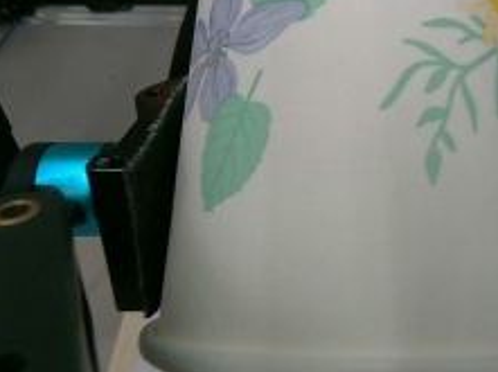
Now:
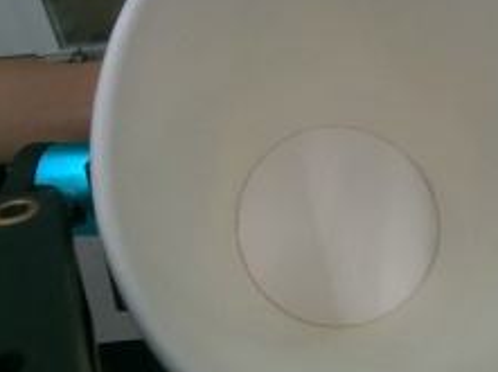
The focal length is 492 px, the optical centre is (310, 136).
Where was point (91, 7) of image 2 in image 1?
out of view
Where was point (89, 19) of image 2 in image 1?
out of view
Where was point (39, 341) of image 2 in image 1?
on the gripper
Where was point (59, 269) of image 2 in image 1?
on the gripper
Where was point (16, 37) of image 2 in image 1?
out of view
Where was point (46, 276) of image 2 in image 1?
on the gripper
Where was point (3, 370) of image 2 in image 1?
on the gripper
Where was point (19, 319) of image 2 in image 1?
on the gripper
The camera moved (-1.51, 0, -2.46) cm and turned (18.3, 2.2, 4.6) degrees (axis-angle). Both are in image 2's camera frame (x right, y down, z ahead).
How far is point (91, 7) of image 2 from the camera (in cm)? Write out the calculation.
Same point in image 1: out of view, so can't triangulate
Depth by eye ~ 247.9 cm
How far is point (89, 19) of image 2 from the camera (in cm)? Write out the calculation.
Same point in image 1: out of view, so can't triangulate
Depth by eye ~ 251.1 cm
